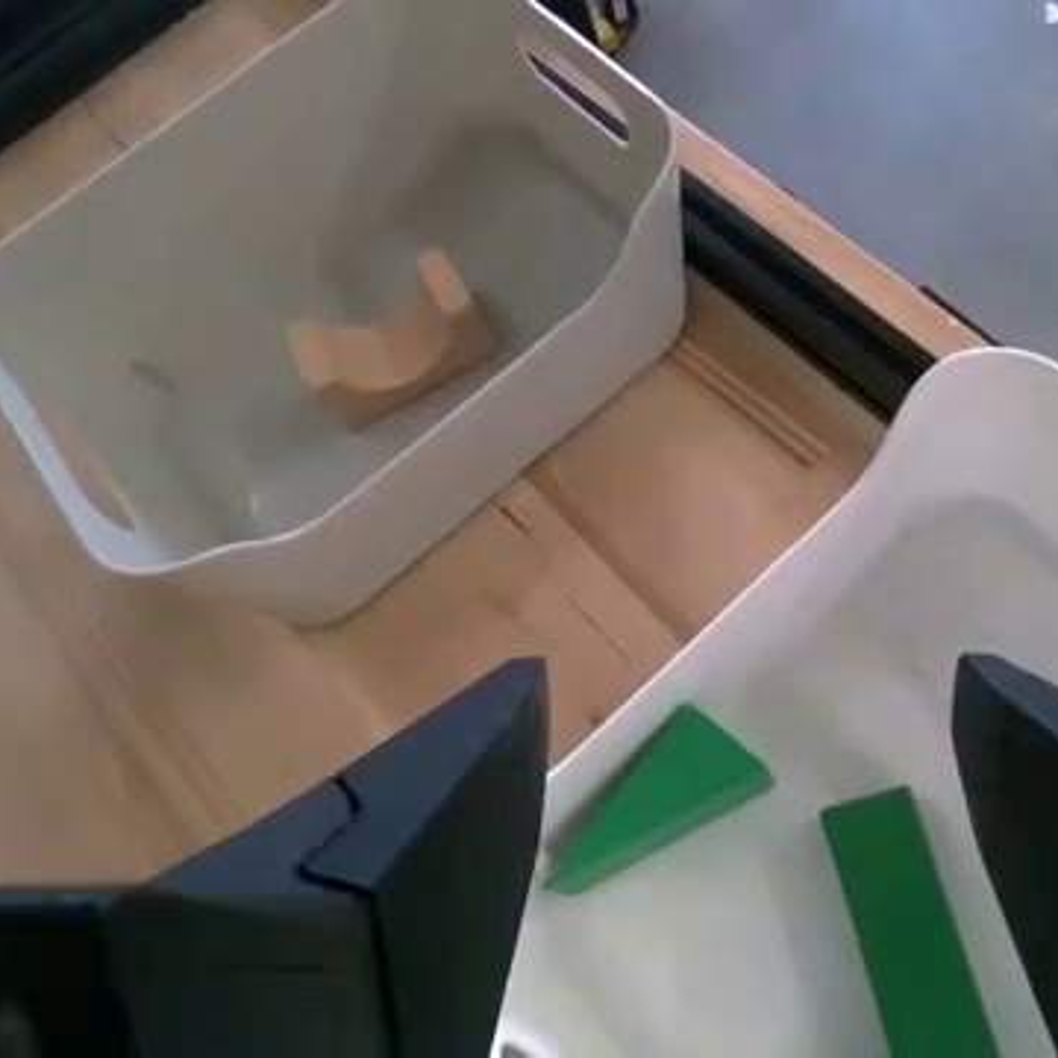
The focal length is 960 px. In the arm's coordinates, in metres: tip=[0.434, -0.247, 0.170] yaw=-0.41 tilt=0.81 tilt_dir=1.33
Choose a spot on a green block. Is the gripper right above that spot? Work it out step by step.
Green block: pixel (924, 983)
Where the gripper would land: (822, 857)
Error right in the image ≈ 0.023 m
Error up in the image ≈ -0.031 m
Image right, in the arm's axes = (cos(yaw), sin(yaw)) = (cos(-0.41), sin(-0.41)) = (0.917, -0.399)
Image up, in the arm's axes = (-sin(yaw), cos(yaw)) = (0.399, 0.917)
Move = error right · image right + error up · image up = 0.023 · (0.917, -0.399) + (-0.031) · (0.399, 0.917) = (0.009, -0.038) m
Target = tip + move = (0.434, -0.247) + (0.009, -0.038) = (0.443, -0.285) m
Length of the move = √(0.009² + (-0.038)²) = 0.039 m
Lined up (within 0.02 m)? 0.039 ≥ 0.02, so no
